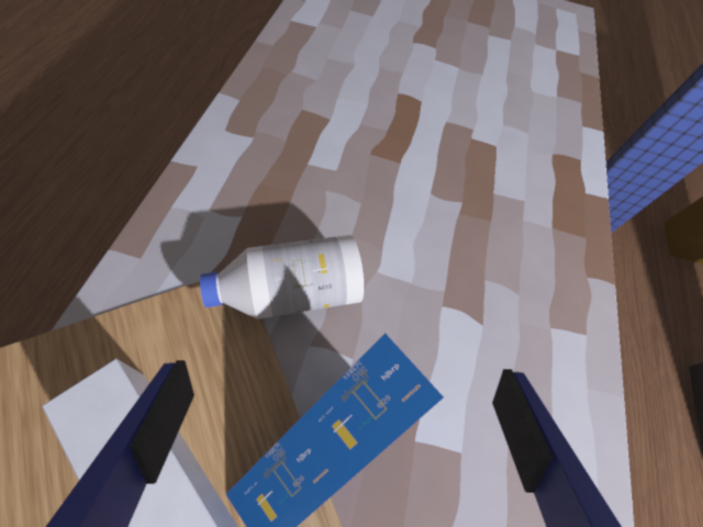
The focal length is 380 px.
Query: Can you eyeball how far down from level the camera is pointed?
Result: ~61 degrees
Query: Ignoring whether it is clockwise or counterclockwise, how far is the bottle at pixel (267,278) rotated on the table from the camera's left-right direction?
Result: ~12 degrees
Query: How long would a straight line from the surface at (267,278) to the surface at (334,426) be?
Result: ~5 in
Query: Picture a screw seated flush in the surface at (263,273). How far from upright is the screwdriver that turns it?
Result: ~14 degrees
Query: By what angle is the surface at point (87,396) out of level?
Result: ~0 degrees
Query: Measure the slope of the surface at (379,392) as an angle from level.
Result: ~42 degrees
